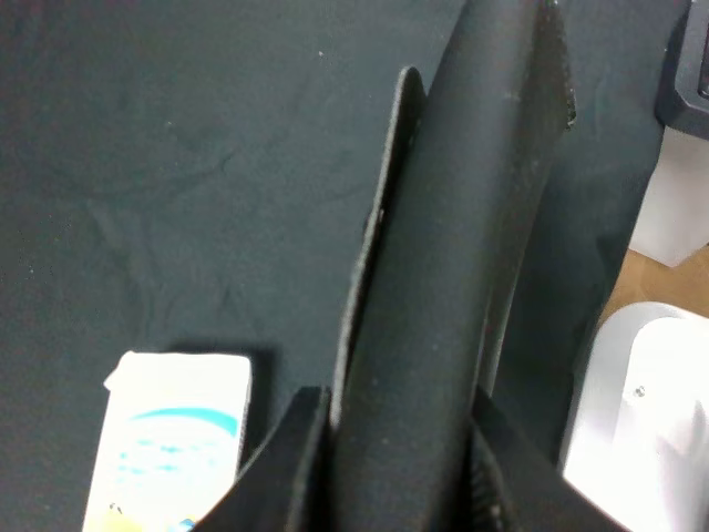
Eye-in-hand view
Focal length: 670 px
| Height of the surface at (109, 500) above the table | 0.042 m |
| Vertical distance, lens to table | 0.378 m |
